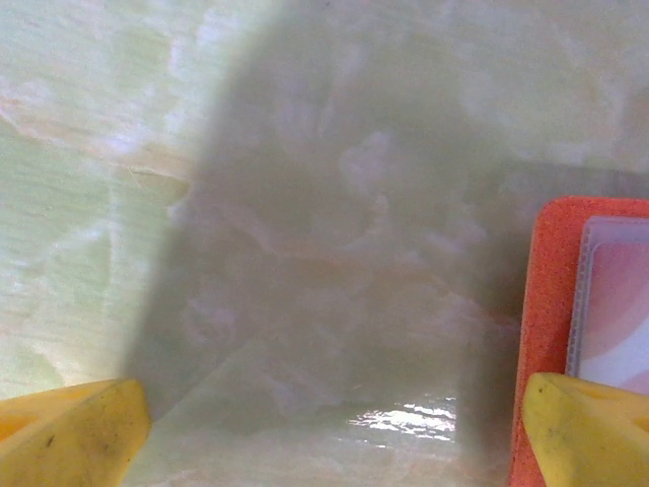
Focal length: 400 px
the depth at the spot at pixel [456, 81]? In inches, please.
Its depth is about 4 inches.

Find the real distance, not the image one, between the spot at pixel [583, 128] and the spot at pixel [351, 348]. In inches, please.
Around 3 inches.

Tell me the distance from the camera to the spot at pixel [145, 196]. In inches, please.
3 inches.

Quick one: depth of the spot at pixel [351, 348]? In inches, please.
4 inches.

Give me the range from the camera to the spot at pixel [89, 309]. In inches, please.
3 inches from the camera.

